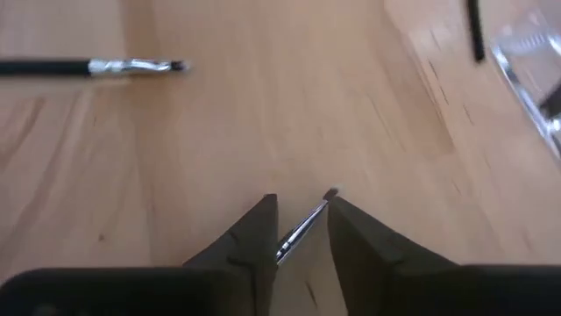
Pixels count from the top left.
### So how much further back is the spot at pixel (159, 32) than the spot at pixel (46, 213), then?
About 26 mm.

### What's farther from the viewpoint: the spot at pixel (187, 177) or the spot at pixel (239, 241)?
The spot at pixel (187, 177).

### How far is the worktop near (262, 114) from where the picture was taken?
About 111 mm.

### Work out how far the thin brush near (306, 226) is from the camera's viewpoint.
About 101 mm.

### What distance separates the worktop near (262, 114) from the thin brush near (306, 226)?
About 45 mm.

